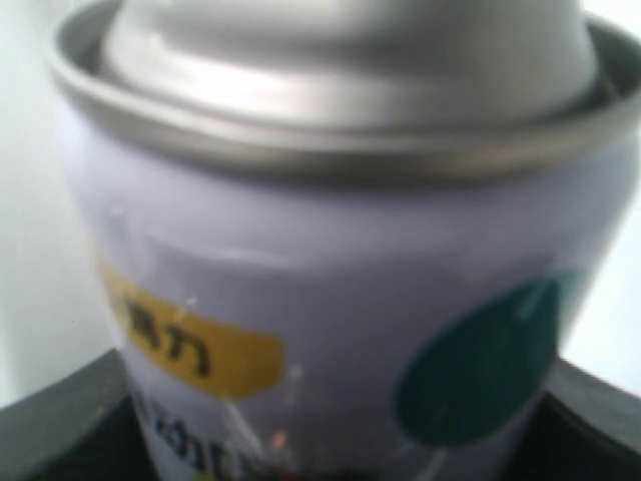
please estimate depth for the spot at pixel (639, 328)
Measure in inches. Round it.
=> About 7 in
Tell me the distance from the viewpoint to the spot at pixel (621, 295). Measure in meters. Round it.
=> About 0.18 m
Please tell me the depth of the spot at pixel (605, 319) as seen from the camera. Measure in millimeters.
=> About 183 mm
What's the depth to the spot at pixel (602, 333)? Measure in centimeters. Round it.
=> About 18 cm
